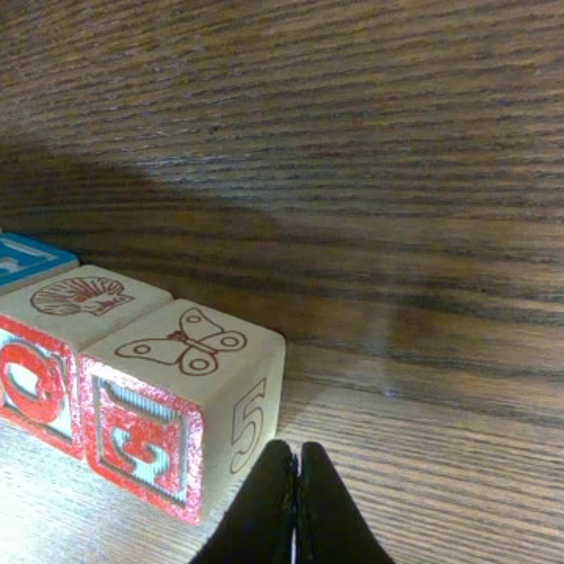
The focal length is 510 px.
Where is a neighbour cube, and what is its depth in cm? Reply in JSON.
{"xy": [179, 376], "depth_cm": 9.4}
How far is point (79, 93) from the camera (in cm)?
11.8
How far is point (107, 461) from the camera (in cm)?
10.6
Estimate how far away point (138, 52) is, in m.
0.107
